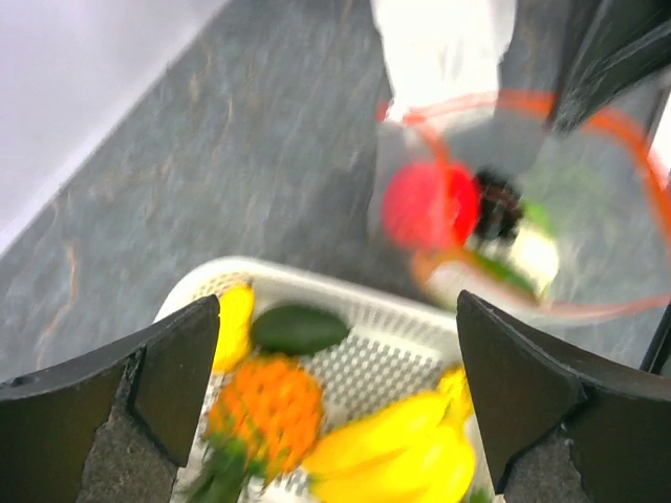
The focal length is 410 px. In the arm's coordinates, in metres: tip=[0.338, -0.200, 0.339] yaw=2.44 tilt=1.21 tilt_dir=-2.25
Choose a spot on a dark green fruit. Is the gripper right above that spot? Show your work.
Dark green fruit: at (289, 329)
Going straight down, the gripper lands at: (360, 363)
Gap right in the image ≈ -0.069 m
Gap up in the image ≈ 0.029 m
Image right, in the arm's axes = (cos(yaw), sin(yaw)) = (cos(2.44), sin(2.44)) = (-0.764, 0.645)
Image up, in the arm's axes = (-sin(yaw), cos(yaw)) = (-0.645, -0.764)
Move = gap right × image right + gap up × image up = -0.069 × (-0.764, 0.645) + 0.029 × (-0.645, -0.764) = (0.034, -0.067) m
Target = tip + move = (0.338, -0.200) + (0.034, -0.067) = (0.372, -0.267) m
Length of the move = √(0.034² + (-0.067)²) = 0.075 m
Lined up (within 0.02 m)? 0.075 ≥ 0.02, so no
